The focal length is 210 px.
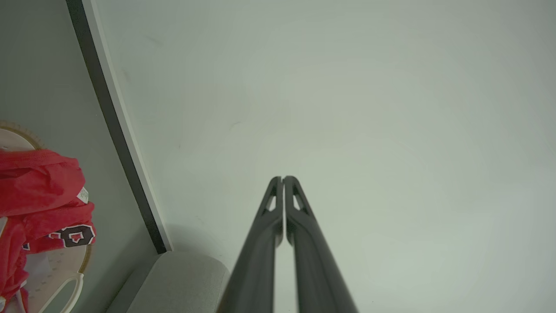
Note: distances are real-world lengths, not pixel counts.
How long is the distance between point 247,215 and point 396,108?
0.579 metres

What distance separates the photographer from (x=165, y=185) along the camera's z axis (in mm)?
706

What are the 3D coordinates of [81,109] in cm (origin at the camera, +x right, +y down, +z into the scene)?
(-50.0, -14.3, 51.6)

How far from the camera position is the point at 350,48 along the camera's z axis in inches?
19.91

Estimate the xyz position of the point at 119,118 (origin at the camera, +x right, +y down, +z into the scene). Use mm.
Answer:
(-447, -133, 584)

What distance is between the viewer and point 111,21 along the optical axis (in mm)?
481

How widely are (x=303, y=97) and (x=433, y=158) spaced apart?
0.445 metres

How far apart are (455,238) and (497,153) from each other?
36.5 centimetres

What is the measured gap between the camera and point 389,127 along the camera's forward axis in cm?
59.7

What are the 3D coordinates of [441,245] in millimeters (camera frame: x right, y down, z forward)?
(647, 318, 817)

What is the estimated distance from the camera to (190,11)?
18.60 inches

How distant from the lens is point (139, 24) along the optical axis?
0.484 meters

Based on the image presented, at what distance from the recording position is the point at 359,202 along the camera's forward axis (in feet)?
2.383

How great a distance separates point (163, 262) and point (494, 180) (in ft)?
3.659

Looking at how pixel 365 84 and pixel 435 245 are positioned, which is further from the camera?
pixel 435 245

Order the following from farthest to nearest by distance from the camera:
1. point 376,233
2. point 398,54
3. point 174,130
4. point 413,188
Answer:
point 376,233 → point 413,188 → point 174,130 → point 398,54

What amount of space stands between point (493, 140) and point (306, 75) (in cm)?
59.2

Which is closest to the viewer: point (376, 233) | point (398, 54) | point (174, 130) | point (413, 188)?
point (398, 54)

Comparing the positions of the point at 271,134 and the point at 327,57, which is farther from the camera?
the point at 271,134

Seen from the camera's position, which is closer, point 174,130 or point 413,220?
point 174,130

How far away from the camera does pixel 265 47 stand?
0.507 meters

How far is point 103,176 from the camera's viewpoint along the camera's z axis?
0.591m

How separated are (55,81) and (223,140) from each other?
0.400 metres
